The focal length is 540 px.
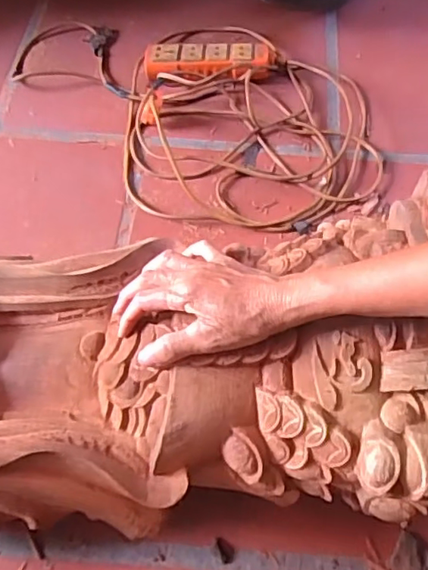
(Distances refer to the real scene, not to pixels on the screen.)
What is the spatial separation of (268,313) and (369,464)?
139 millimetres

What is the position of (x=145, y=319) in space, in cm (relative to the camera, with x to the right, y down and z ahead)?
(-5.8, 2.7, 49.1)

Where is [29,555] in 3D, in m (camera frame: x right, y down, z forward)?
(-0.179, 0.261, 0.599)

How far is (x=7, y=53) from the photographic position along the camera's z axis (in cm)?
87.0

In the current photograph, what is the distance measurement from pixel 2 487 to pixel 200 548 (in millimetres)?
214

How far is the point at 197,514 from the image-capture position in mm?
610

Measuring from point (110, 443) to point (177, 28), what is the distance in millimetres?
686

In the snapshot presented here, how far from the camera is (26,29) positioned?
34.93 inches

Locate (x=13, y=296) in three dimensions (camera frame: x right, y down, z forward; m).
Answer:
(-0.188, 0.008, 0.536)

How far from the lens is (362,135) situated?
79.1 centimetres

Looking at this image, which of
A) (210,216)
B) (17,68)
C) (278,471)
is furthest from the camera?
(17,68)

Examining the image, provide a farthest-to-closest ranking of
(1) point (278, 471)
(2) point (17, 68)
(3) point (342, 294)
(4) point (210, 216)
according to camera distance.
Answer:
(2) point (17, 68), (4) point (210, 216), (1) point (278, 471), (3) point (342, 294)

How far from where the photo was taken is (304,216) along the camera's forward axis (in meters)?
0.727

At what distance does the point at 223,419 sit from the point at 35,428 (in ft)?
0.527

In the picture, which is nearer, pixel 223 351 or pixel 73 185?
pixel 223 351

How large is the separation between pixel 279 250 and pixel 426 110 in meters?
0.476

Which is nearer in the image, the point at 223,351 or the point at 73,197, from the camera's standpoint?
the point at 223,351

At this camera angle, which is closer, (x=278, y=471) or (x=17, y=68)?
(x=278, y=471)

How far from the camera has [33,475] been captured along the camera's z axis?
48.9 centimetres

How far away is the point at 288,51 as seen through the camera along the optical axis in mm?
863

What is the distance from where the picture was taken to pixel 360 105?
0.813 meters

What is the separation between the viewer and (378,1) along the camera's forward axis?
905mm

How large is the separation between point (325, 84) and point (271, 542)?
0.629m
